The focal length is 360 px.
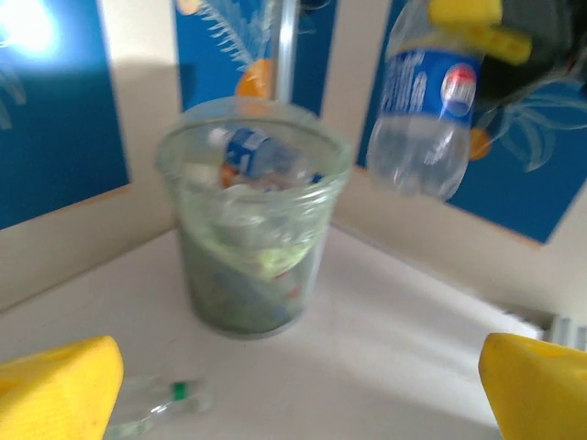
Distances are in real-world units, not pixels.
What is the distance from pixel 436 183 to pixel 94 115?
561mm

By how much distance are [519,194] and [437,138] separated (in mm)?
546

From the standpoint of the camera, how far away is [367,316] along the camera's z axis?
0.641 meters

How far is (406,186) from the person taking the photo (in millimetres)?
223

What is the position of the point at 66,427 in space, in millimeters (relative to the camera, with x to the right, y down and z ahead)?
(-47, 43, 74)

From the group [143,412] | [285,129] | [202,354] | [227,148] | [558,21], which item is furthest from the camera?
[285,129]

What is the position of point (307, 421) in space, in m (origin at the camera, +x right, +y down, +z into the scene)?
(0.018, 0.271, 0.482)

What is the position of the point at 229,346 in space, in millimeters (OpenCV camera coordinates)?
(-101, 198, 563)

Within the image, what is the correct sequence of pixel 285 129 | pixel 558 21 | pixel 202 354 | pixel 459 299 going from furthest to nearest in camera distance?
1. pixel 459 299
2. pixel 285 129
3. pixel 202 354
4. pixel 558 21

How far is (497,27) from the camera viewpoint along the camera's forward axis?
0.192 metres

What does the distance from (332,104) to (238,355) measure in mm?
566

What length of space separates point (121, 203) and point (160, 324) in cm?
25.6

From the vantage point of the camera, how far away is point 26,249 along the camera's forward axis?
581mm

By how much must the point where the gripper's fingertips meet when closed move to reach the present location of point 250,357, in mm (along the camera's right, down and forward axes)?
(-68, 177, 456)

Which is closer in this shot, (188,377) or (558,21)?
(558,21)

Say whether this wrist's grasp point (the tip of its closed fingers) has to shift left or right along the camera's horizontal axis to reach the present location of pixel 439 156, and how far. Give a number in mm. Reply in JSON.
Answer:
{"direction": "right", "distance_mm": 86}

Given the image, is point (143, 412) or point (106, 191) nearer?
point (143, 412)

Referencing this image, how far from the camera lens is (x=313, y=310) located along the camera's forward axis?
0.640 metres

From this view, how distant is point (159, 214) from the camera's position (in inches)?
30.40

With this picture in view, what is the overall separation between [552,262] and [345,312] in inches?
15.72

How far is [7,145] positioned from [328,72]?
601 millimetres

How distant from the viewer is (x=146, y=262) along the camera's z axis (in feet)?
2.275

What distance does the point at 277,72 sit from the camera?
839mm

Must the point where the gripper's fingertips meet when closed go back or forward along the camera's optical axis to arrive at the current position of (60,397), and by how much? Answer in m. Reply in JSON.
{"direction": "back", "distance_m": 0.022}

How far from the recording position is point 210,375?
20.48 inches

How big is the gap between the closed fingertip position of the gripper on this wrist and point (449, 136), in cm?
17.5
